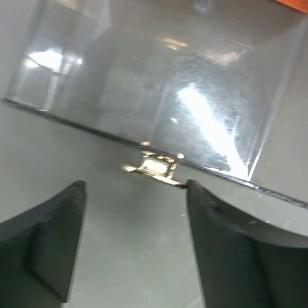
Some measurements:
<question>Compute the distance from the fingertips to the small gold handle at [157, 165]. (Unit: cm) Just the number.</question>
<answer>2.0</answer>
